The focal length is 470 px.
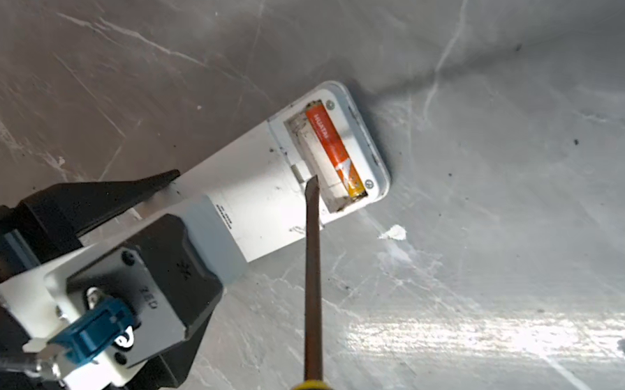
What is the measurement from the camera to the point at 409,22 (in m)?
0.204

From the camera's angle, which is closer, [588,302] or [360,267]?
[588,302]

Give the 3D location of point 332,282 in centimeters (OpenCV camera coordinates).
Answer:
(1.0, 4.4, 24.5)

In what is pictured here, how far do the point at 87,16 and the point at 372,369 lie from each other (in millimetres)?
259

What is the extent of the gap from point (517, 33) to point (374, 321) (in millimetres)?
137

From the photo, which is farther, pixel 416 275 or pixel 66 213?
pixel 416 275

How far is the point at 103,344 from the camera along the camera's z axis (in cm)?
12.1

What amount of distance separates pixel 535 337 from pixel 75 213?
20.4cm

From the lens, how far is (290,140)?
0.725 ft

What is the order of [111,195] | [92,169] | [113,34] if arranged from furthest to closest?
[92,169], [113,34], [111,195]

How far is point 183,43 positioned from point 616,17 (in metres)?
0.202

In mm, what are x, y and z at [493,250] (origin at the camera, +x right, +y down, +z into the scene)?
(78, 23, 202)

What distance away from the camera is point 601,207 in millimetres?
180

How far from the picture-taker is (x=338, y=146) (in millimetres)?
212

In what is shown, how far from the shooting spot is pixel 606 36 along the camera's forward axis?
0.564 feet

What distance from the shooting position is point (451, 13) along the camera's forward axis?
196 mm

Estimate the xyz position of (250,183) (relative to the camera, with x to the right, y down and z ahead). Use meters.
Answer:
(-0.031, -0.005, 0.235)

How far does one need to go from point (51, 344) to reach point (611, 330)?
19.9 cm

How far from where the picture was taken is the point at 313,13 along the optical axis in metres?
0.225

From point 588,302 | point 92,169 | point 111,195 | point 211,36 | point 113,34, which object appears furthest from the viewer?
point 92,169

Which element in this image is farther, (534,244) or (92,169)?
(92,169)

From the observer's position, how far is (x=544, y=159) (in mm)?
187

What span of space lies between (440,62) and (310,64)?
6.2cm
